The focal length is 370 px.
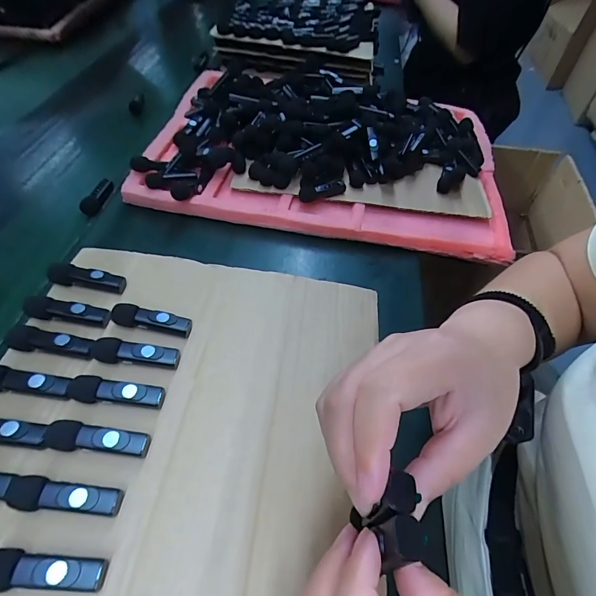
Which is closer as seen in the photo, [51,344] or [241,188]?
[51,344]

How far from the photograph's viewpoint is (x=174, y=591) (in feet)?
0.69

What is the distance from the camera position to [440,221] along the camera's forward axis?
0.48m

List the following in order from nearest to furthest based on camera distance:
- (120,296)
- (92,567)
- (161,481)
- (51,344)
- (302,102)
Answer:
(92,567) → (161,481) → (51,344) → (120,296) → (302,102)

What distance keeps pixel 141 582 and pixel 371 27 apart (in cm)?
84.7

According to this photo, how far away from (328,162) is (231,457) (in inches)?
14.80

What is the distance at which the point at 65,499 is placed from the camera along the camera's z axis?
0.22 meters

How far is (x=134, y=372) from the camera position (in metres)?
0.29

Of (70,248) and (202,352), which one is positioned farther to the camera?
(70,248)

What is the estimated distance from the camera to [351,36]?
660 mm

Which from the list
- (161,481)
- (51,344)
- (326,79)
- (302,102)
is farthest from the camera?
(326,79)

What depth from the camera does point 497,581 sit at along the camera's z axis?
0.968ft

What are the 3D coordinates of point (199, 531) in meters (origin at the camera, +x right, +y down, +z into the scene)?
(-0.061, 0.146, 0.231)

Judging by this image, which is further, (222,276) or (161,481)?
(222,276)

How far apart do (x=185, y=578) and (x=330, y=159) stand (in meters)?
0.45

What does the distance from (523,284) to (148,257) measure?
349 mm

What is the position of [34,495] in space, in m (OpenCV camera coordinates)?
(-0.160, 0.119, 0.225)

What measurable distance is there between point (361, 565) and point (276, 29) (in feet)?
2.58

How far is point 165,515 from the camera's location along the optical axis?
9.24 inches

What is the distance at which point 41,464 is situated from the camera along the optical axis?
0.24 m

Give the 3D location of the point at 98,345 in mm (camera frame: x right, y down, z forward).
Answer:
(-156, 37, 291)

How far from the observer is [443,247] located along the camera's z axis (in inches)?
17.94

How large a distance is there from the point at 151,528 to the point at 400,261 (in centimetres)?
37.2
